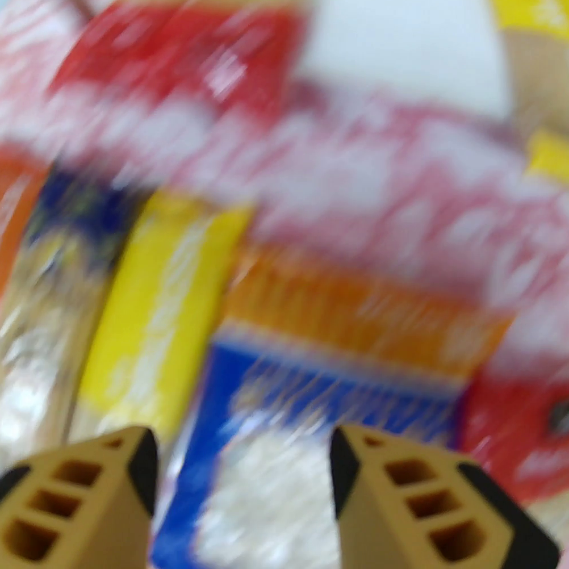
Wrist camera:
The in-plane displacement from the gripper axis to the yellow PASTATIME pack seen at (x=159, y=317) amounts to 2 inches to the left and 2 inches down.
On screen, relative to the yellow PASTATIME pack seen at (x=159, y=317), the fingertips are lower.
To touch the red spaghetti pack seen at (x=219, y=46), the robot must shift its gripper 1 inch to the left, 4 inches up and 6 inches forward.
